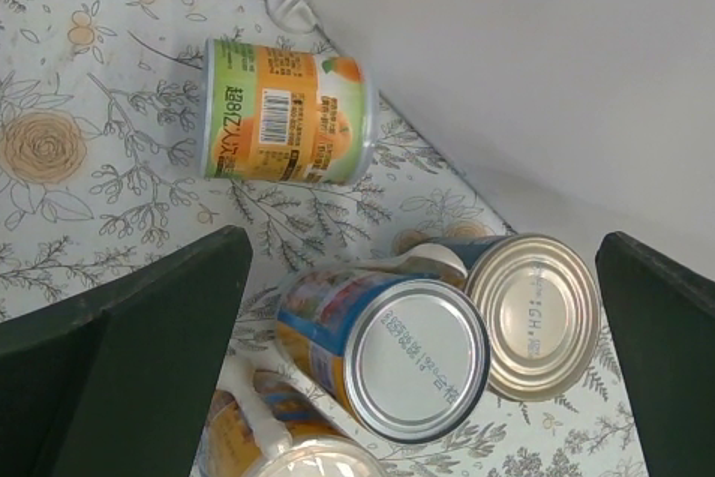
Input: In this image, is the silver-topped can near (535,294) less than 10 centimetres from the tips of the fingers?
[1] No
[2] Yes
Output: 1
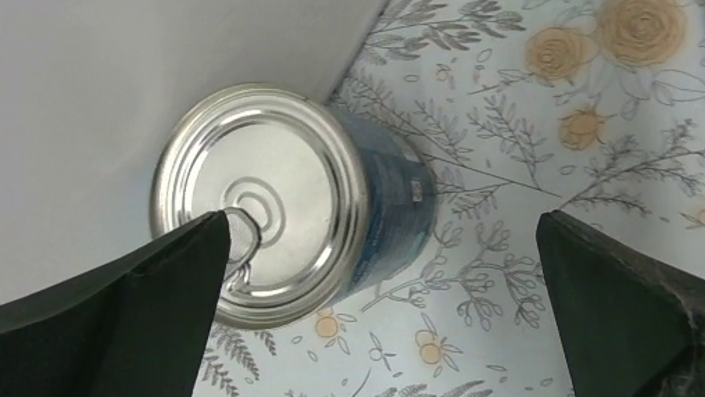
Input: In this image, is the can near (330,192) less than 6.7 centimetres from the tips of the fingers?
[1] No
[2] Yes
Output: 2
